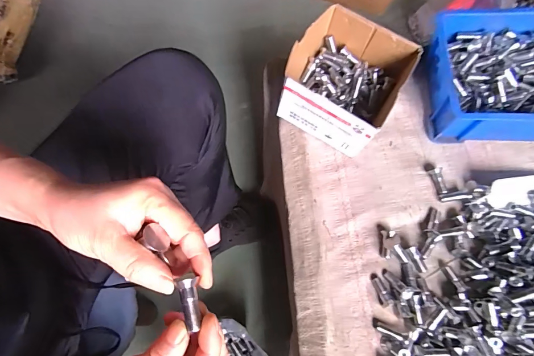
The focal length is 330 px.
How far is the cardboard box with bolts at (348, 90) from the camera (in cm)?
45.5
